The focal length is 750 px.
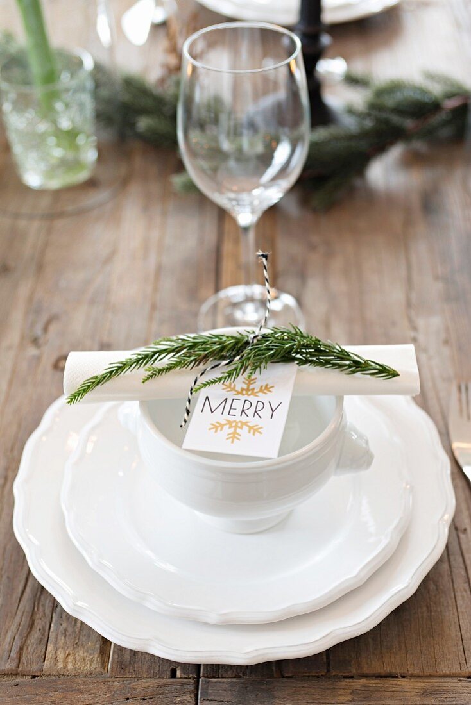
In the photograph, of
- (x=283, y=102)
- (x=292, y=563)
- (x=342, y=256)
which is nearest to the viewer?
(x=292, y=563)

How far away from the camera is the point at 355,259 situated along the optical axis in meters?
0.92

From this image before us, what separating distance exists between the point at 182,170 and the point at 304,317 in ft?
1.14

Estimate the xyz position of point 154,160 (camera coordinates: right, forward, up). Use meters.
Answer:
(-0.12, 1.09, 0.28)

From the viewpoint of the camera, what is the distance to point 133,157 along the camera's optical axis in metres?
1.10

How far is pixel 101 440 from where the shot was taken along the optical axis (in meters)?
0.61

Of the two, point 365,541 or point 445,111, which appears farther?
point 445,111

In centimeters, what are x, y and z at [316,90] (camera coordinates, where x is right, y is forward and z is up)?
(12, 109, 38)

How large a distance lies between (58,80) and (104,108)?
0.11 meters

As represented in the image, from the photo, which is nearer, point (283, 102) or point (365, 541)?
point (365, 541)

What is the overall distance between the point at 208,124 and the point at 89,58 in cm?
36

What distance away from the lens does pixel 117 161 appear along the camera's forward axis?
1092 mm

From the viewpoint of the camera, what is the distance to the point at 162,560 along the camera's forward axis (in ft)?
1.72

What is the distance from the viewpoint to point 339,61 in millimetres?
1222

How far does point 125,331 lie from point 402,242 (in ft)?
1.20

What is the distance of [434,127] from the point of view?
106cm

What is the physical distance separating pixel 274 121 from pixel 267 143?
25 millimetres

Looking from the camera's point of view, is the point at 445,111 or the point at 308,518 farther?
the point at 445,111

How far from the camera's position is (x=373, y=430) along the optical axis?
0.61 m

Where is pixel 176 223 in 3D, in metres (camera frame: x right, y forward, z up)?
(-0.08, 0.98, 0.17)

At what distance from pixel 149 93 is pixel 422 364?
59 cm

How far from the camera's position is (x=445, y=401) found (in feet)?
2.36

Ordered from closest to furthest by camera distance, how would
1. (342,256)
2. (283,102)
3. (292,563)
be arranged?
(292,563) → (283,102) → (342,256)
